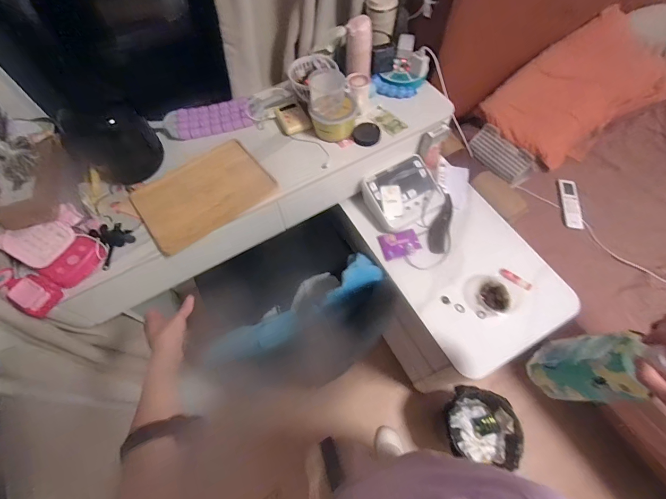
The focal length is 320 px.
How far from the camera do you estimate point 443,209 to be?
37.66 inches

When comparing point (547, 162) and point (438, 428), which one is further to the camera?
point (438, 428)

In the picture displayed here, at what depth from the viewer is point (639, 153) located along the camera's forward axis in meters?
1.142

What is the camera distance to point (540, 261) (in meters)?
0.879

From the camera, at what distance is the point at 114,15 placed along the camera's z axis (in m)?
1.056

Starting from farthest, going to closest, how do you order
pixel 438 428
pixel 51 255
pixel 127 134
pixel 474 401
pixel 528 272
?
pixel 438 428, pixel 474 401, pixel 528 272, pixel 127 134, pixel 51 255

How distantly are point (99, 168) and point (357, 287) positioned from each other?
697 millimetres

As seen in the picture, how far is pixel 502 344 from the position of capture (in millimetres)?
782

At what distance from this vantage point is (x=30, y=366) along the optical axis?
0.797m

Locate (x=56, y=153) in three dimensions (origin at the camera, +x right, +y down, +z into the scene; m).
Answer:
(-0.616, -0.215, 0.718)

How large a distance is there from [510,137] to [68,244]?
1.302 metres

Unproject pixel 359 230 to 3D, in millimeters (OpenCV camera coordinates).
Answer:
(80, -58, 956)

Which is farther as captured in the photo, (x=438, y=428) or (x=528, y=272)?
(x=438, y=428)

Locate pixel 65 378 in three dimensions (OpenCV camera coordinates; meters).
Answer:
(-0.728, 0.350, 0.875)

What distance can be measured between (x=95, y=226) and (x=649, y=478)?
1.732 meters

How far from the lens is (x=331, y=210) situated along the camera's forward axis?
1.021 metres

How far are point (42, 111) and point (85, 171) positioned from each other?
224 millimetres

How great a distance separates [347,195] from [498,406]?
0.820 metres

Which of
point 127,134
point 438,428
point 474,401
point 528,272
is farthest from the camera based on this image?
point 438,428

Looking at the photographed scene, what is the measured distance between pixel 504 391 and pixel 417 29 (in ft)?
3.965

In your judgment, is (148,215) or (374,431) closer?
(148,215)

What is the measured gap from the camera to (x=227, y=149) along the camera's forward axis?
0.846m

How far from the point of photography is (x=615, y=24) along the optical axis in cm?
115.9
